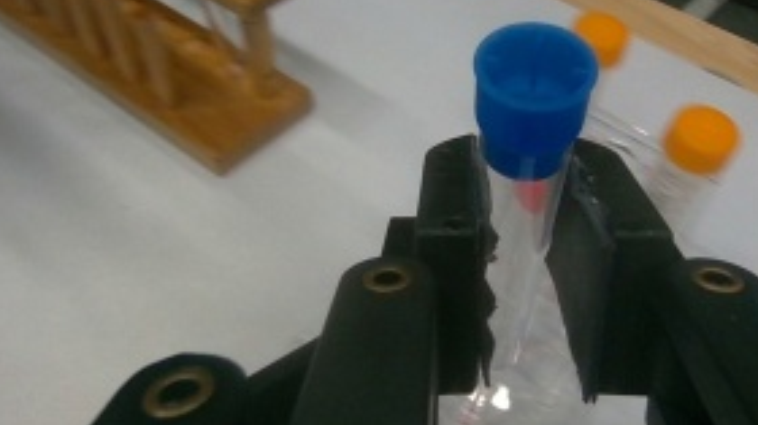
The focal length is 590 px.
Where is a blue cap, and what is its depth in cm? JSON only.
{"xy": [537, 69], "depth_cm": 6.7}
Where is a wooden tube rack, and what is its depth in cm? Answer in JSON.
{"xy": [198, 85], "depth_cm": 31.6}
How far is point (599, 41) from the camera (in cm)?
20.4
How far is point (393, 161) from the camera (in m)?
0.315
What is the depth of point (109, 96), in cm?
31.5
